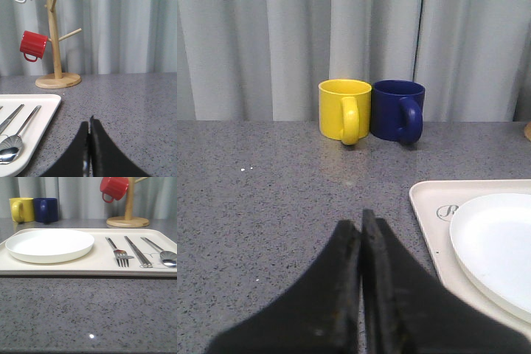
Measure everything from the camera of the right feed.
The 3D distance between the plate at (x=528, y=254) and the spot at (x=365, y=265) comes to 12 inches.
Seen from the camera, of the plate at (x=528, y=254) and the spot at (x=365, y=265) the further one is the plate at (x=528, y=254).
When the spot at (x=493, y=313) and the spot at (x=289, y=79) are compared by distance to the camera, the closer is the spot at (x=493, y=313).
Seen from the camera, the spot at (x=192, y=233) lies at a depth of 15 inches.
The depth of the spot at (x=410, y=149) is 23 inches.
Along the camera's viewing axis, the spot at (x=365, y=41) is 24 inches out.
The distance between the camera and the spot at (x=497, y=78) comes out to 25 inches.
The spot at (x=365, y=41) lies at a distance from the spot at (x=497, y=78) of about 10 inches.
